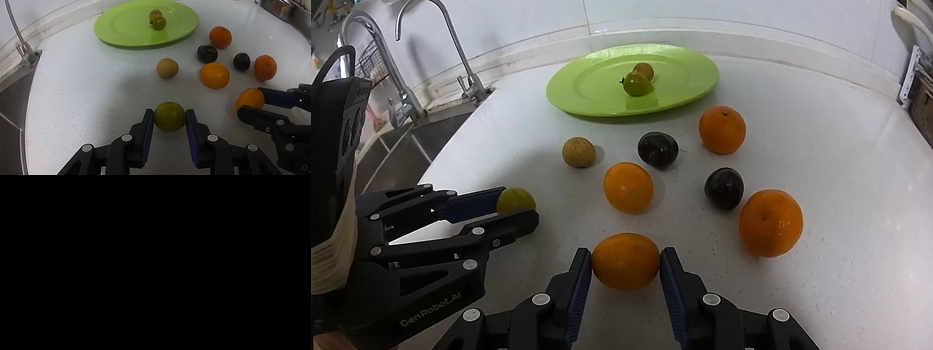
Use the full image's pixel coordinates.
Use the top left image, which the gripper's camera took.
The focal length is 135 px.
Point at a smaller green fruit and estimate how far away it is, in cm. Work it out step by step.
Pixel: (169, 116)
Edge pixels: (169, 101), (169, 132)
Size in pixels = 132 - 101 = 31 px
Actual size ≈ 2.7 cm
Depth = focal length * actual size / size in pixels = 135 * 2.7 / 31 = 11.8 cm
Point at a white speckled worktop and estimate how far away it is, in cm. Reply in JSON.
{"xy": [83, 83], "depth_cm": 16.1}
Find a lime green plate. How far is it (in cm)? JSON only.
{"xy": [127, 33], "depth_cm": 23.0}
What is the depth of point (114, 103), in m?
0.146
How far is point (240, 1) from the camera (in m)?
0.474
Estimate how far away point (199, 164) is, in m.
0.065
